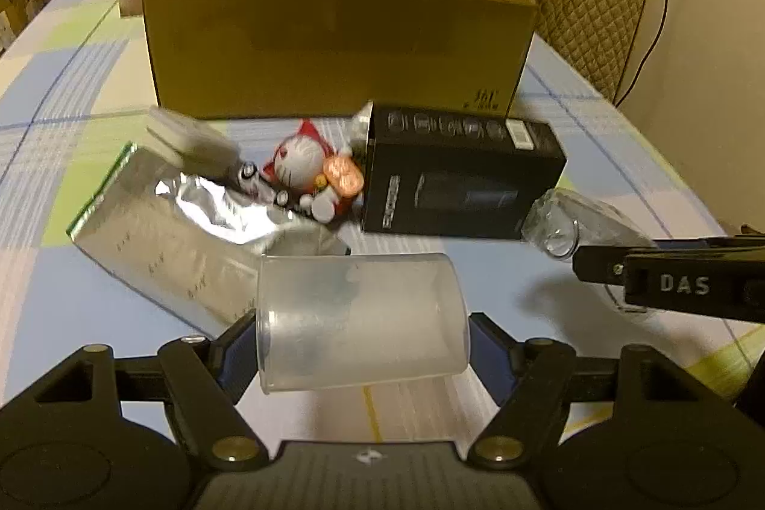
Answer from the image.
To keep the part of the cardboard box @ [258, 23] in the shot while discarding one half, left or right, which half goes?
right
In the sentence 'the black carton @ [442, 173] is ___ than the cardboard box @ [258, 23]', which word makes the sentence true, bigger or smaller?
smaller
